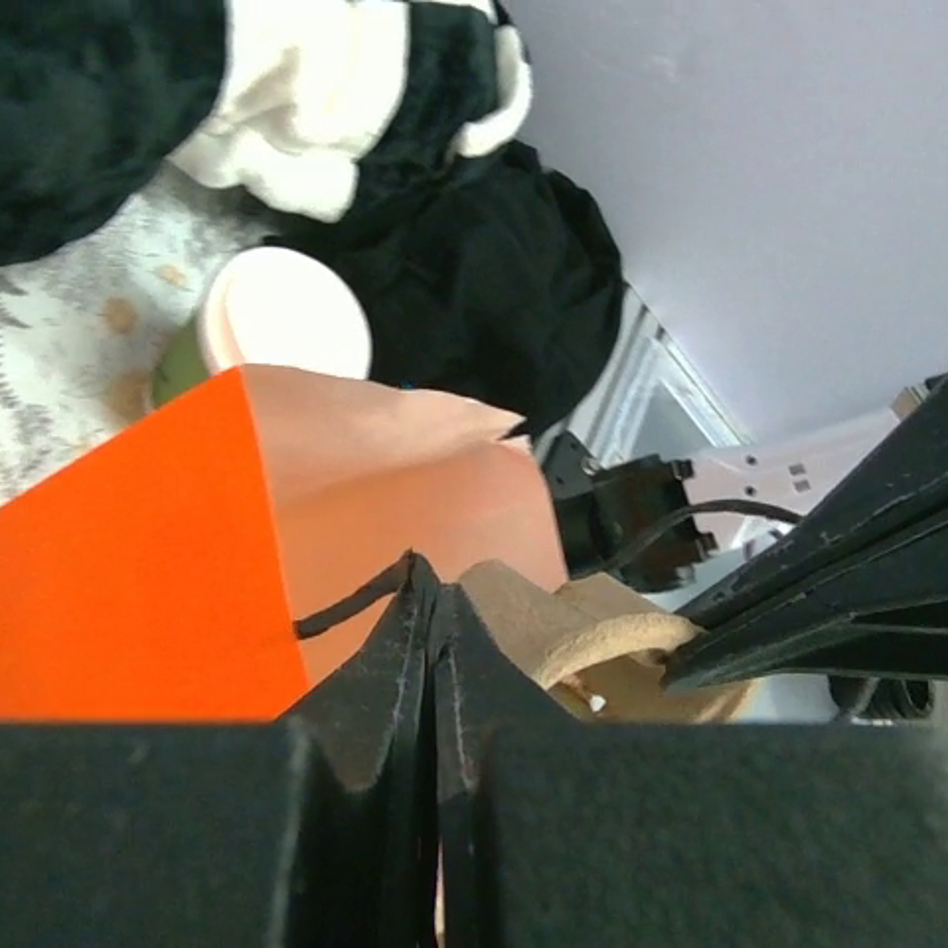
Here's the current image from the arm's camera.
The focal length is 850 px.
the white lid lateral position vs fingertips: 7.8cm to the left
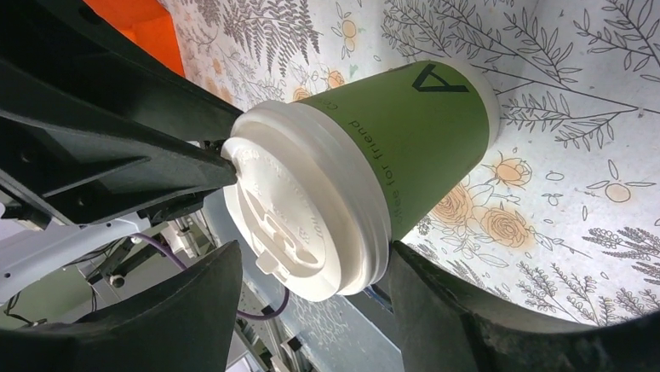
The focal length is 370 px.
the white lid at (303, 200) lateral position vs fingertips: 0.3cm to the left
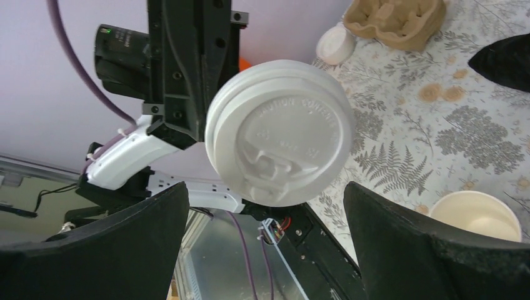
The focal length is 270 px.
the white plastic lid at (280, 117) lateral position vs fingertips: 0.8cm to the right
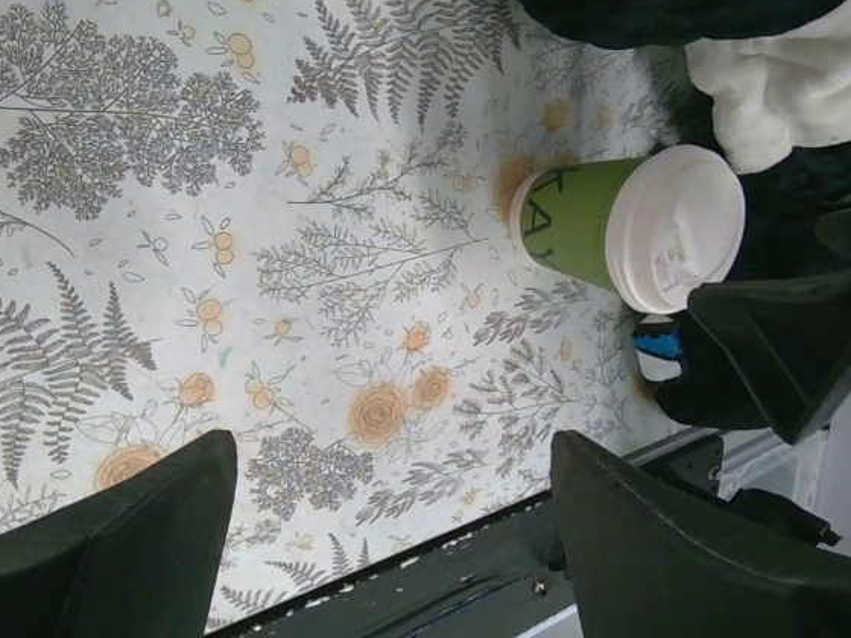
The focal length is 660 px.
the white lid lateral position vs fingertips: 14.3cm to the right
